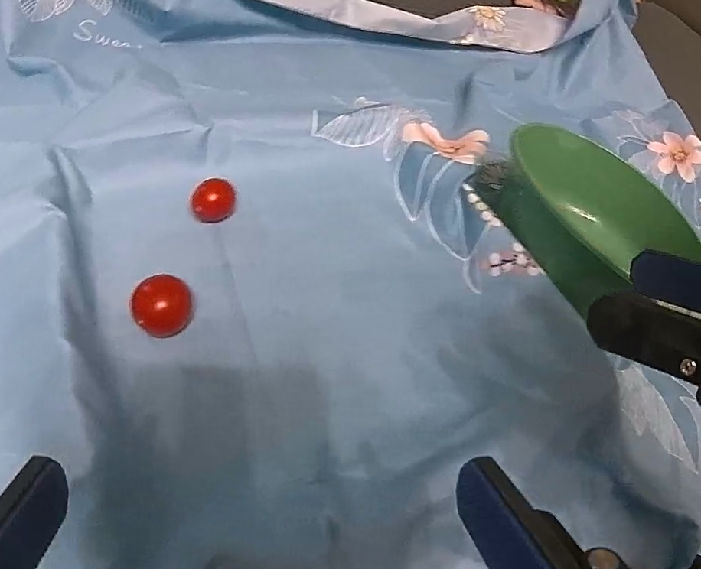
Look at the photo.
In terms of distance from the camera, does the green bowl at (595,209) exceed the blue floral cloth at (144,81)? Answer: Yep.
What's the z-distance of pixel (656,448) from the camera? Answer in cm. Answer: 25.9 centimetres.
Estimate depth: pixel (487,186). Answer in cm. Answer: 34.0 centimetres.
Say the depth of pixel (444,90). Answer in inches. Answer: 21.3 inches.
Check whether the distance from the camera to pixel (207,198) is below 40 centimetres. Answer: Yep.
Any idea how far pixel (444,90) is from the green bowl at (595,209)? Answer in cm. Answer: 24.0 centimetres.
